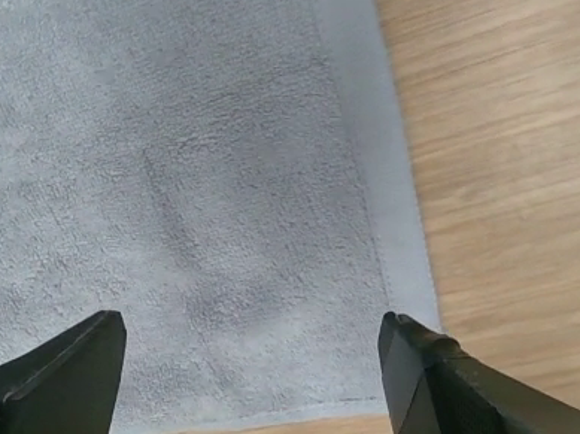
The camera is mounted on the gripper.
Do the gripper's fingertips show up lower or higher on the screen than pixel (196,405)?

In the camera image, the gripper's fingertips appear higher than pixel (196,405).

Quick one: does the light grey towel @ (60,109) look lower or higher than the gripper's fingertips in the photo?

The light grey towel @ (60,109) is higher in the photo.

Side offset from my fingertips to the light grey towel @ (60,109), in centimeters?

6.1 cm to the left to line up with the light grey towel @ (60,109).

